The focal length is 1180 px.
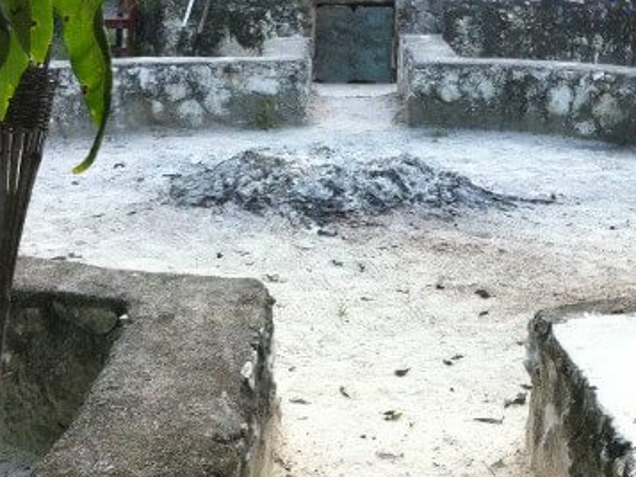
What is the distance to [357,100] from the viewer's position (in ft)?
32.1

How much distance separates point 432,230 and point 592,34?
6932mm

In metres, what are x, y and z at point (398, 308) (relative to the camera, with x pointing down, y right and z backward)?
(0.29, 0.33, -4.77)

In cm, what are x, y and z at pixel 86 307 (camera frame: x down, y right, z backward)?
(19, -63, -323)

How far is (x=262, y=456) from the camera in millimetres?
2879

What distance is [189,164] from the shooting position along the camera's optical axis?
736 centimetres

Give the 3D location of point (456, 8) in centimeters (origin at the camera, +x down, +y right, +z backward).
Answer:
(-229, 138, -1170)

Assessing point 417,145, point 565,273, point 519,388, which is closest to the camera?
point 519,388

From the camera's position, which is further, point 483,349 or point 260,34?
point 260,34

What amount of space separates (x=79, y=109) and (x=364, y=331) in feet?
15.0

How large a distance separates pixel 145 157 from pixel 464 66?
2.56 m

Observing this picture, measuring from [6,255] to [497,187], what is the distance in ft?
15.6

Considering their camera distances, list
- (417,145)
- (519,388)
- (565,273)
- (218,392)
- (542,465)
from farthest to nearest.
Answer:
(417,145)
(565,273)
(519,388)
(542,465)
(218,392)

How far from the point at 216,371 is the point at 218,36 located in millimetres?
9602

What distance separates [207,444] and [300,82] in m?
6.67

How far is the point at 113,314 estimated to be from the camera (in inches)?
125

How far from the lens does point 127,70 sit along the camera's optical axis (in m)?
8.62

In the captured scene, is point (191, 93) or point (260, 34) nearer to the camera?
point (191, 93)

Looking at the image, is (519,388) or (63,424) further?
(519,388)

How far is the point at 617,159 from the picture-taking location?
7.87 metres

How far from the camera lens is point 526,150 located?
8124 millimetres

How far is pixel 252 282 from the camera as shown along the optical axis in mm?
3340

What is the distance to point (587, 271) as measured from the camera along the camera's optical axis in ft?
17.3
